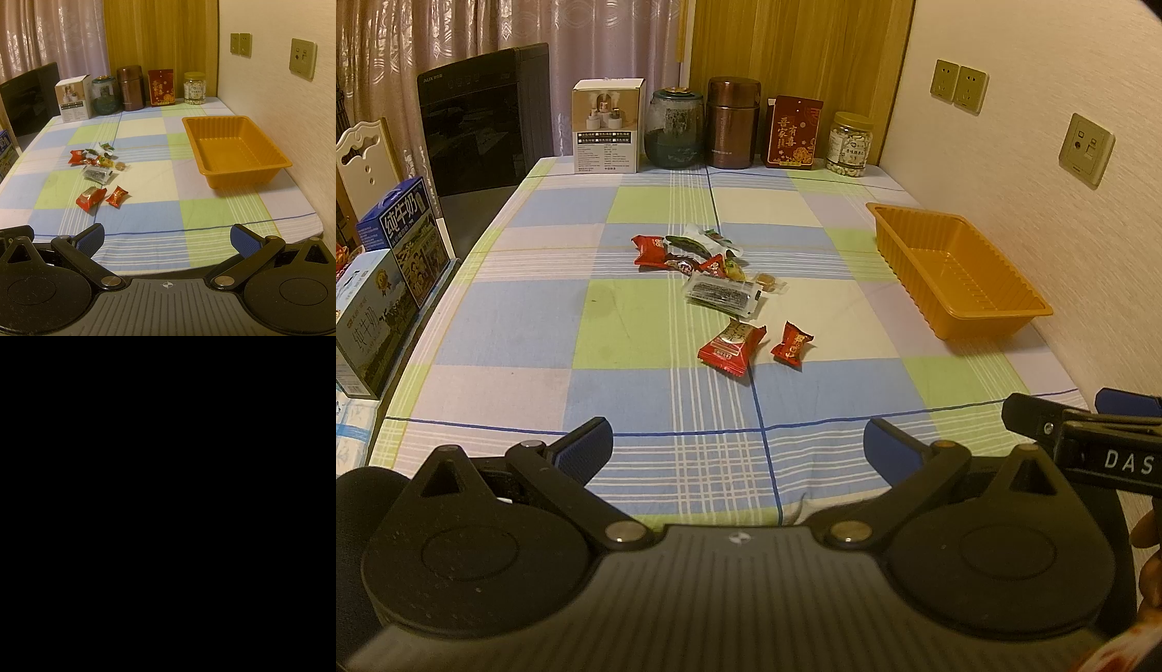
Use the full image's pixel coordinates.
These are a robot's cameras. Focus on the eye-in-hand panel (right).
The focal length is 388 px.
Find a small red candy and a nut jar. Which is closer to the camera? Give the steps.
Small red candy: pixel (791, 344), depth: about 39.1 cm
Nut jar: pixel (849, 145), depth: about 77.9 cm
Compare the depths: 39.1 < 77.9
Answer: small red candy
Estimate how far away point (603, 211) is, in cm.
60.0
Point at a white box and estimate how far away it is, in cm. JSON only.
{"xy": [608, 127], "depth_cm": 64.8}
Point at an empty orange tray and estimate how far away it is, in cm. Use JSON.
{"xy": [955, 269], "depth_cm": 57.7}
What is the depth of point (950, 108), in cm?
61.3
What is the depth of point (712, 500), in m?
0.279
